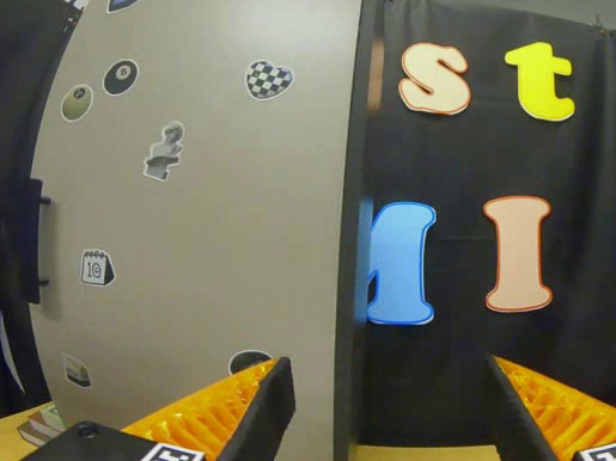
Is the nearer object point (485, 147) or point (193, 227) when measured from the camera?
point (193, 227)

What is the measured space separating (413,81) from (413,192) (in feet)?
1.048

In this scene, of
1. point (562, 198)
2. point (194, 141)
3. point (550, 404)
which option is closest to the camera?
point (550, 404)

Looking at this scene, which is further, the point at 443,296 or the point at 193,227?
the point at 443,296

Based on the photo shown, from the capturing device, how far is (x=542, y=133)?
749mm

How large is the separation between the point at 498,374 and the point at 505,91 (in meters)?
0.897

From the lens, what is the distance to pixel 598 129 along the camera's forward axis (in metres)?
0.689

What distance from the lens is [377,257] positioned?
2.778ft

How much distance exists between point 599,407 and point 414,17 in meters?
1.079

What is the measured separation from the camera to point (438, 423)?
0.793 metres

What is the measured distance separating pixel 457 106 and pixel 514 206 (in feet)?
0.995

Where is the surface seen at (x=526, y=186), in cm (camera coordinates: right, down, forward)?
(48.8, -10.8, 75.5)

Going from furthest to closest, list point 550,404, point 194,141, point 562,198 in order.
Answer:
point 562,198 → point 194,141 → point 550,404

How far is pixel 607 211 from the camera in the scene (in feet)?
2.137

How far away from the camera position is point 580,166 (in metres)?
0.710

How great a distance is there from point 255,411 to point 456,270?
771mm

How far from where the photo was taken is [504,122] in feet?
2.563

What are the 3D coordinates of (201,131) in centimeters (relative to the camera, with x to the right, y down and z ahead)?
(-9.8, -9.7, 32.6)

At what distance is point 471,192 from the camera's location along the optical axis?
79.7 cm

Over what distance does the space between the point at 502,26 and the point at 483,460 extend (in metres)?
1.197

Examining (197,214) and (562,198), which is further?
(562,198)

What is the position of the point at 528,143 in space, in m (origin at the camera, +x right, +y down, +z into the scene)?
(0.502, -0.226, 0.760)

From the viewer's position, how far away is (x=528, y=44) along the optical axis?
76.9 cm
